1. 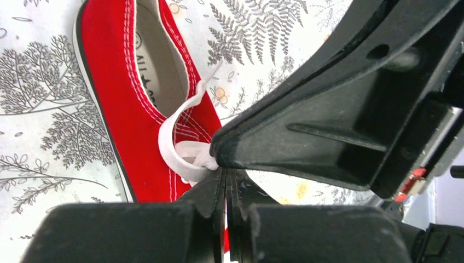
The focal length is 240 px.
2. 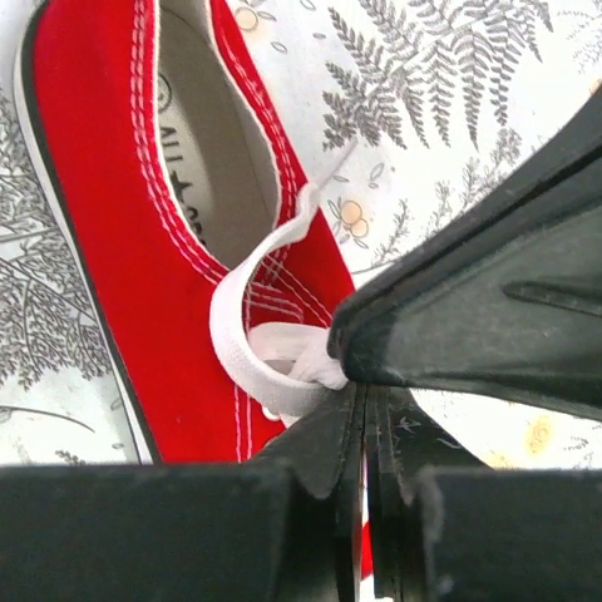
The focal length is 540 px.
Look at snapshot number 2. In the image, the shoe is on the left.
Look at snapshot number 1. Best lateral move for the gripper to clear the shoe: right.
